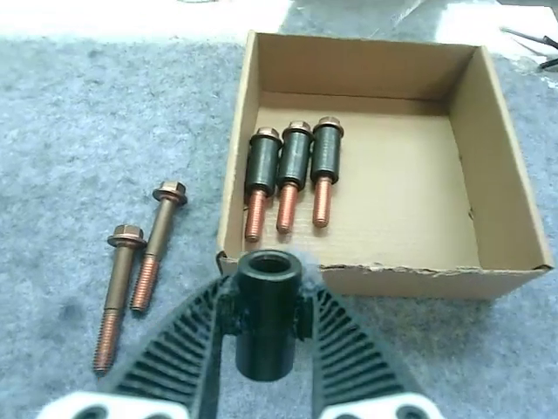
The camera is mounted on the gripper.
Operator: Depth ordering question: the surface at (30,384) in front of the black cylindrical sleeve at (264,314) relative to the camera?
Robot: no
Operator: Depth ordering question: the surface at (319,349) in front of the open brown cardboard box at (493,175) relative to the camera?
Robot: yes
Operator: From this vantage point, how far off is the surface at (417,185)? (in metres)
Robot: 0.255 m
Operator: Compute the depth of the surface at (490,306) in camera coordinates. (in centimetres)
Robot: 22.1 cm
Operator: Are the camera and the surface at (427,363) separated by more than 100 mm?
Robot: yes
